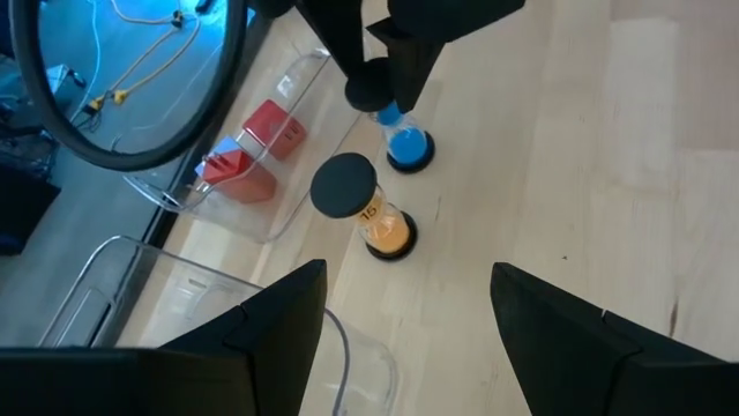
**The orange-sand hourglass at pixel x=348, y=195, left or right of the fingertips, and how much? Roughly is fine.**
Something like 3 cm to the left.

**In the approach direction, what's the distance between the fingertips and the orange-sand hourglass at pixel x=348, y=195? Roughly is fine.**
About 13 cm.

